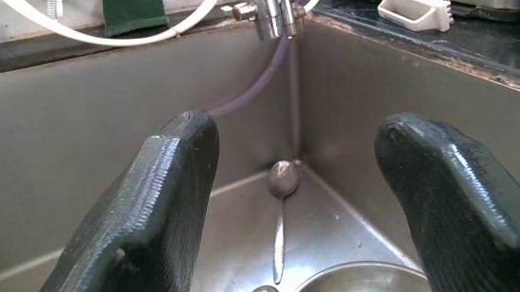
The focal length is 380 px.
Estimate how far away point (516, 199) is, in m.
0.06
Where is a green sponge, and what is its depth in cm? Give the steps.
Pixel: (131, 10)
Opposite edges: (103, 13), (162, 7)
Apparent size = sqrt((162 - 103)^2 + (13 - 7)^2) = 59 px
Real size: about 6.0 cm
Depth = focal length * real size / apparent size = 380 * 6.0 / 59 = 38.6 cm
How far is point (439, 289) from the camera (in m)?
0.08
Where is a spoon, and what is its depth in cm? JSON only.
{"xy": [283, 178], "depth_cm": 48.7}
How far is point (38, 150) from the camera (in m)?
0.36
